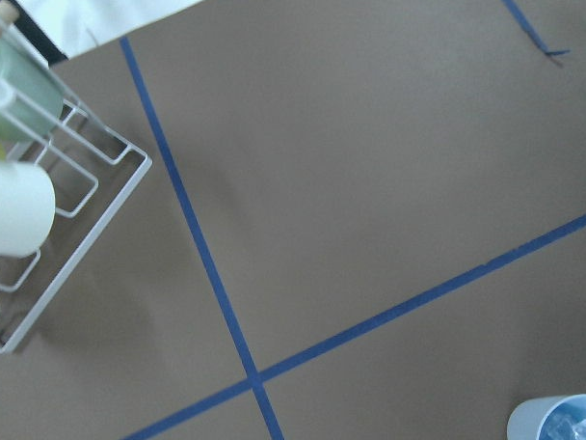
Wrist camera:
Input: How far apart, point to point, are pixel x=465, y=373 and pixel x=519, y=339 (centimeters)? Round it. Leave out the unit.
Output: 6
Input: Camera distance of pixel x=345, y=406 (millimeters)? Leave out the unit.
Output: 392
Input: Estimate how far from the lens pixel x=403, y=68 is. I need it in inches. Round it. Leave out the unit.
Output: 19
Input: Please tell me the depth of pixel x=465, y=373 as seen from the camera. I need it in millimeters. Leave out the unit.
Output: 391
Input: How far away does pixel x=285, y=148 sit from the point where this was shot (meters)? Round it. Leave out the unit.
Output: 0.46
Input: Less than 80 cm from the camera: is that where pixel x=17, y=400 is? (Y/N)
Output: Y.
